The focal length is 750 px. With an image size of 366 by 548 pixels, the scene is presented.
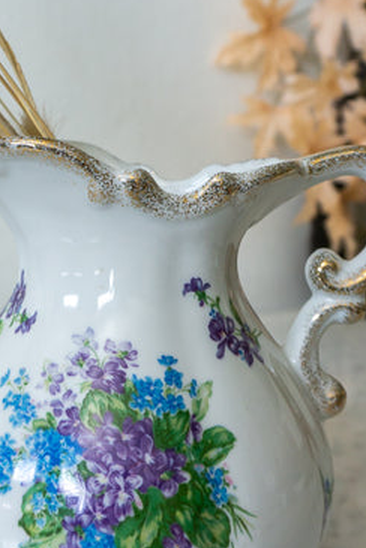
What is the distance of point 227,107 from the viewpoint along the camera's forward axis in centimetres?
87

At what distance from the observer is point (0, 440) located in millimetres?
320

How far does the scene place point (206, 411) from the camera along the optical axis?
326mm

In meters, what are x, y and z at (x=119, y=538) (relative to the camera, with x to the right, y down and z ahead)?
(-0.02, 0.10, 0.30)

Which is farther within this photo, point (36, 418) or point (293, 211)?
point (293, 211)

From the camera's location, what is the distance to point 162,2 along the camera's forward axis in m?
0.78

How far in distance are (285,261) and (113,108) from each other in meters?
0.32

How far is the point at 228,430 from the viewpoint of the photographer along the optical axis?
1.07 ft

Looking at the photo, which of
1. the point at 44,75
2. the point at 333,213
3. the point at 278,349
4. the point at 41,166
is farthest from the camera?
the point at 333,213

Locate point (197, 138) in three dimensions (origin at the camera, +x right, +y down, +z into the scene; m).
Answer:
(0.02, -0.15, 0.85)

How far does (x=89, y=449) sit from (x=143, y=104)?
0.54m

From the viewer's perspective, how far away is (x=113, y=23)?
0.75 metres

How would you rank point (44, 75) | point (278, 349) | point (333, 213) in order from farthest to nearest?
point (333, 213), point (44, 75), point (278, 349)

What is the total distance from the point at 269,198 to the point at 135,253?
7 cm

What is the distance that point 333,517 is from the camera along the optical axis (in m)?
0.49

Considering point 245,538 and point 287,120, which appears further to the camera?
point 287,120

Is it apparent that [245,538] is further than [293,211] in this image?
No

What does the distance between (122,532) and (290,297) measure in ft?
2.27

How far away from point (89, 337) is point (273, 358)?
0.09m

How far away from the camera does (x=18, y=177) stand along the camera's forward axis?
0.30 m

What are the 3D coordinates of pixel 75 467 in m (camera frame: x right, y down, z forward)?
(-0.04, 0.08, 0.31)

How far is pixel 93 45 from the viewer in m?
0.74

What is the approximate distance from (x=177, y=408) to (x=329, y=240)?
66cm
